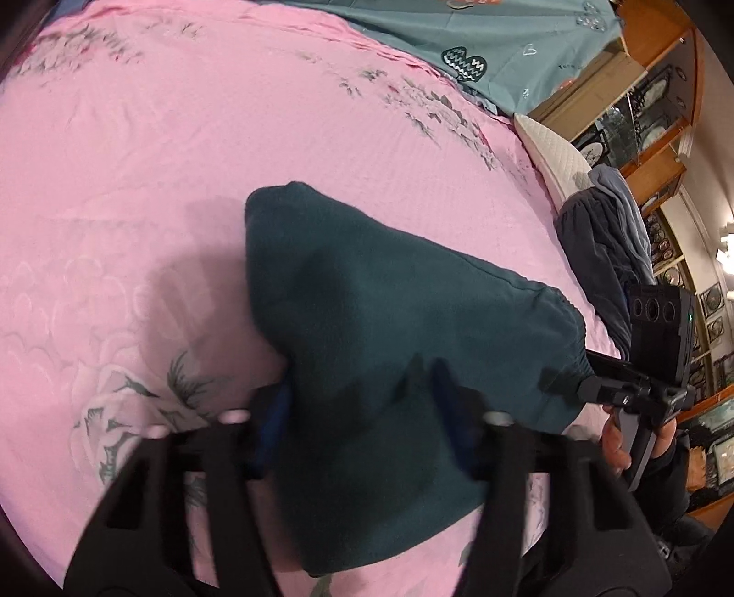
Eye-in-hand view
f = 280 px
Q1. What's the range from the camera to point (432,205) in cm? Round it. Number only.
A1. 25

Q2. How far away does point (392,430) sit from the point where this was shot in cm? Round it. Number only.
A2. 11

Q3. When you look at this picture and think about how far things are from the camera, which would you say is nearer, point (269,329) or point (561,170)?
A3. point (269,329)

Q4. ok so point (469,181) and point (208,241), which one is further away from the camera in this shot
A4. point (469,181)

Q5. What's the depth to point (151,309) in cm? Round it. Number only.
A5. 10

